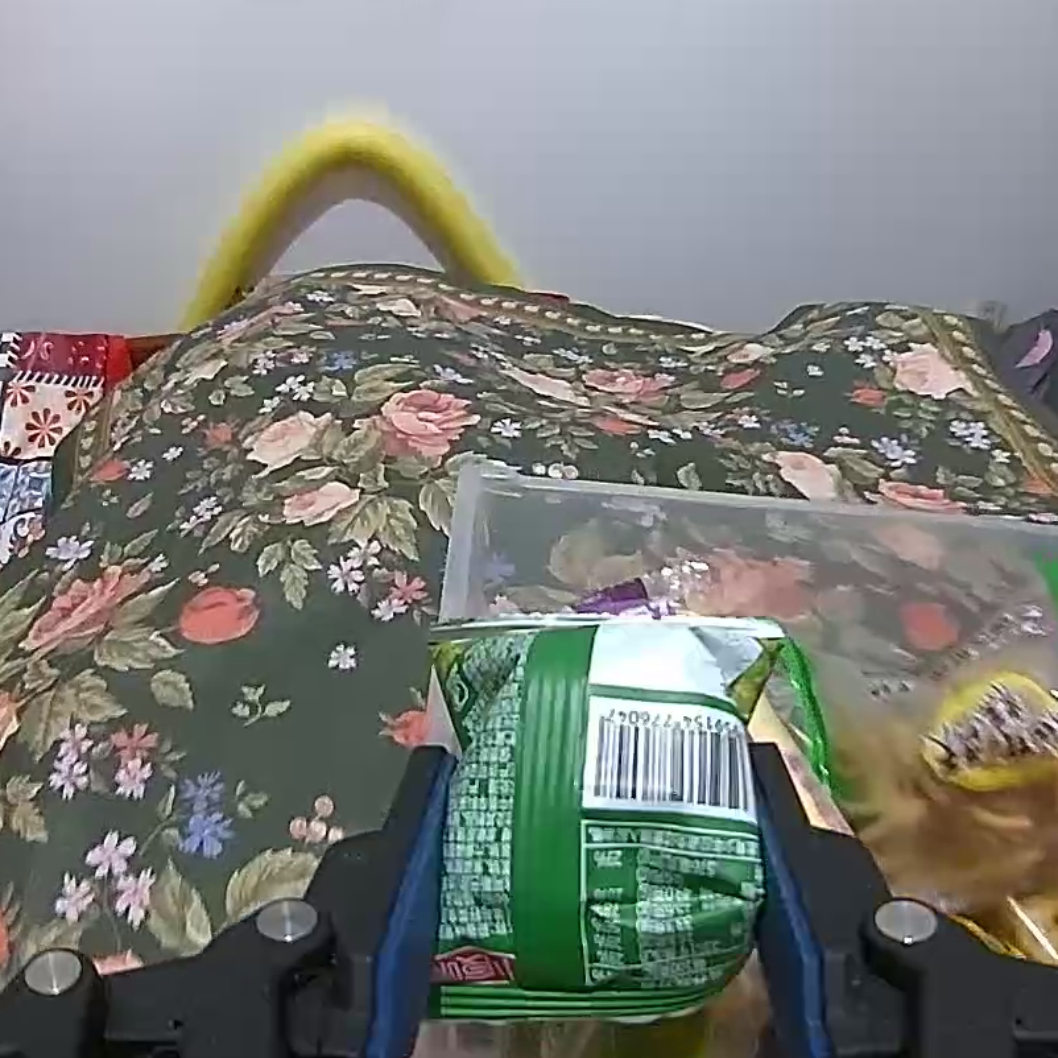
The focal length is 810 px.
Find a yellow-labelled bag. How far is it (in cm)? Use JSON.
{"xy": [995, 739], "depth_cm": 15.8}
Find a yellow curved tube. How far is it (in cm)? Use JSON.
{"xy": [363, 170], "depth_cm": 113.6}
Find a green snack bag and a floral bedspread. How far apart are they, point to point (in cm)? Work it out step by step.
Green snack bag: pixel (599, 831), depth ≈ 9.5 cm
Floral bedspread: pixel (177, 632), depth ≈ 24.9 cm
Gap in the image plane ≈ 14.4 cm
Depth gap = 24.9 - 9.5 = 15.4 cm
Straight-line distance = sqrt(gap in the image plane^2 + depth gap^2) = sqrt(14.4^2 + 15.4^2) = 21.1 cm
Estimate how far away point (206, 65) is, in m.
0.963
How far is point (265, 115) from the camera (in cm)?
104.2
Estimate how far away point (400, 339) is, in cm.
44.7
